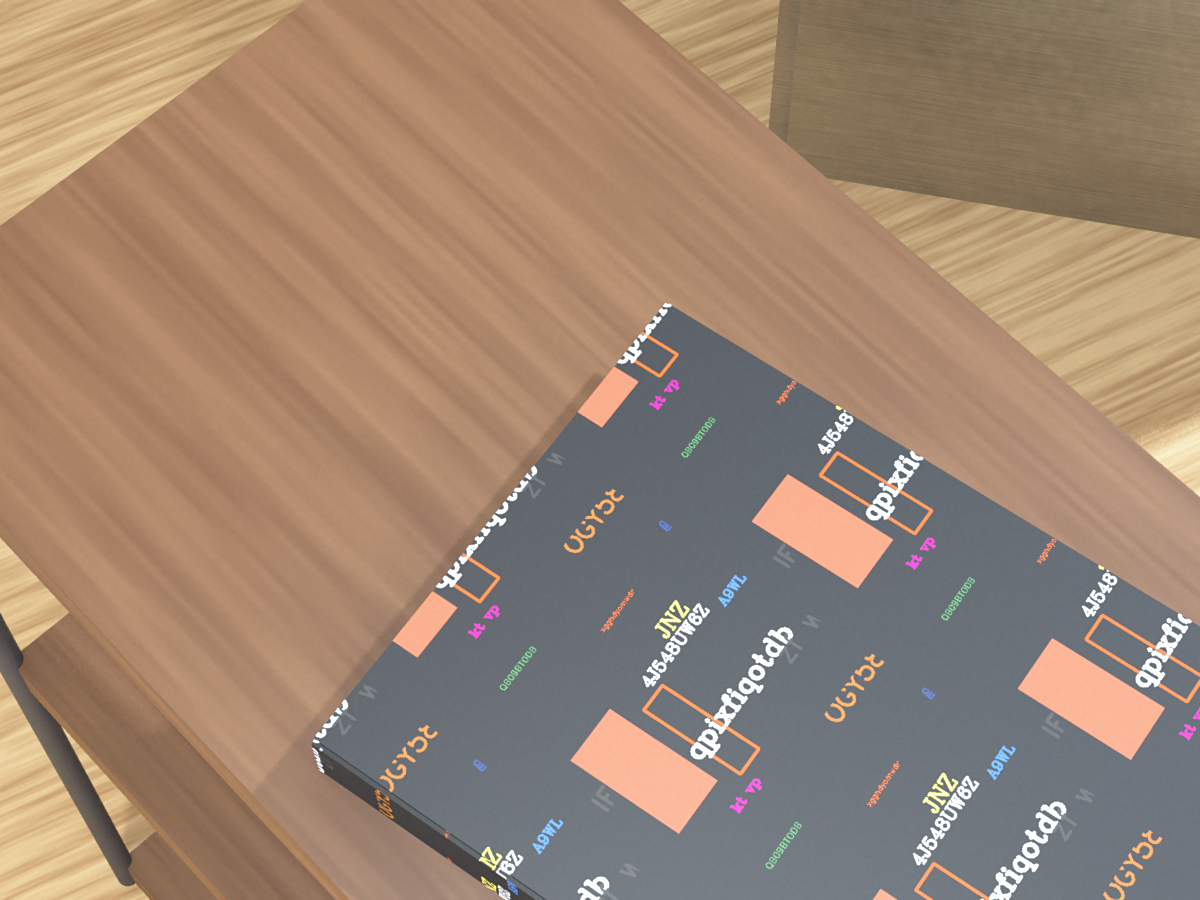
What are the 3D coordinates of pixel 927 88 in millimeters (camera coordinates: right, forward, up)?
(127, 1003, 140)

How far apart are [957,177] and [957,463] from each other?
497mm

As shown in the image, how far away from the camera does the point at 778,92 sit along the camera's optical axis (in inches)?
40.60

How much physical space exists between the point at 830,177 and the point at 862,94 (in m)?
0.062

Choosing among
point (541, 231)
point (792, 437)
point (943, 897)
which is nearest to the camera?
point (943, 897)

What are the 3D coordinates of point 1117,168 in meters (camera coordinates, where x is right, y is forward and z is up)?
(0.205, 1.025, 0.111)

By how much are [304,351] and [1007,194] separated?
0.530 m

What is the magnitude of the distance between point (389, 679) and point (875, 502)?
110mm

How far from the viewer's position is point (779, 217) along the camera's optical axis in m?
0.604

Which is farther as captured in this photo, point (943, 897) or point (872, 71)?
point (872, 71)

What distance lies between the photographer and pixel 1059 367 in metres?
1.031

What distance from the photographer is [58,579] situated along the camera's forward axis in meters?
0.563

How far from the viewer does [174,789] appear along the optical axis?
0.738 metres

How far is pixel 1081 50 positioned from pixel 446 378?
455mm

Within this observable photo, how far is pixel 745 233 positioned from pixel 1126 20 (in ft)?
1.282

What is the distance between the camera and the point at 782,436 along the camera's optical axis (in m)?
0.559

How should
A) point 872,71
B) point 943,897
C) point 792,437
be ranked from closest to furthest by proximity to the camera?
point 943,897, point 792,437, point 872,71

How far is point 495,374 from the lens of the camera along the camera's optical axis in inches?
23.04

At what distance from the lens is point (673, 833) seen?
0.518 metres

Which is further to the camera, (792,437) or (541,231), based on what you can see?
(541,231)

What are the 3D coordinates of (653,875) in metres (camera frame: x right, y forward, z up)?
(0.011, 0.514, -0.085)

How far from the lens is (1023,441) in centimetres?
57.6
